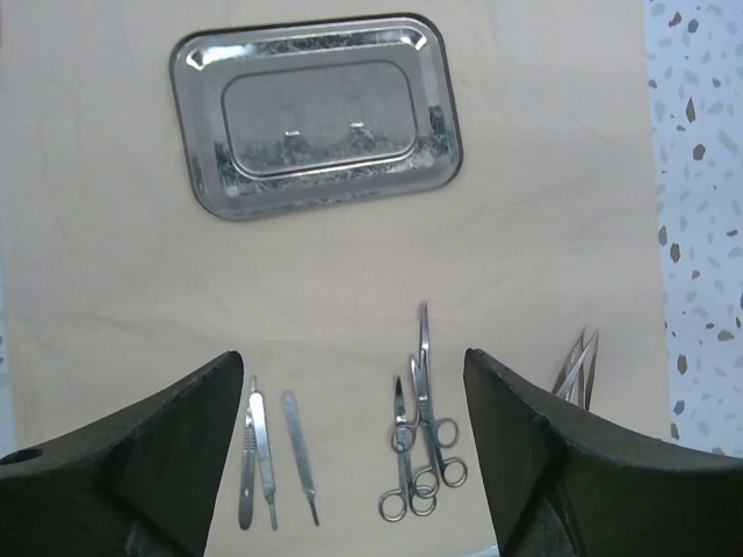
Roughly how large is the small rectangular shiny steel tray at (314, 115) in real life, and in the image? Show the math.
True size ≈ 24.7 cm
Edge pixels: (182, 133), (450, 88)
Size in the image = √((450 - 182)² + (133 - 88)²) = 272 px
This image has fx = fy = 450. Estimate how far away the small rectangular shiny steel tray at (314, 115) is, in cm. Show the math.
Distance from the camera = focal length × true size / size in the image = 450 × 24.7 / 272 = 40.9 cm
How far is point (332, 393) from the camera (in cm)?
40.9
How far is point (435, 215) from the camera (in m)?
0.425
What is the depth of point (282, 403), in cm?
40.2
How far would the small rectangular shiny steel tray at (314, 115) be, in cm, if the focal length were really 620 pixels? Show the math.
Distance from the camera = focal length × true size / size in the image = 620 × 24.7 / 272 = 56.3 cm
